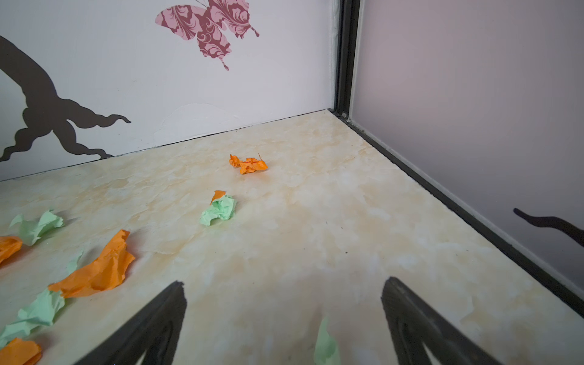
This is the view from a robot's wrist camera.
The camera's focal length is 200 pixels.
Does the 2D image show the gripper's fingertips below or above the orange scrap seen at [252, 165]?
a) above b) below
b) below
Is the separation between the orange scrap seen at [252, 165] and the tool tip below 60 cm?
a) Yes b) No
a) Yes
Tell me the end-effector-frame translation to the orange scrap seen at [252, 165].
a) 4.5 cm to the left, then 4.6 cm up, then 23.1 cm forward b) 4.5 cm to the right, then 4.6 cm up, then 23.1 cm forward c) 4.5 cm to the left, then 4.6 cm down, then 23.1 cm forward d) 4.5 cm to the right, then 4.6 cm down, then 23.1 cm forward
c) 4.5 cm to the left, then 4.6 cm down, then 23.1 cm forward
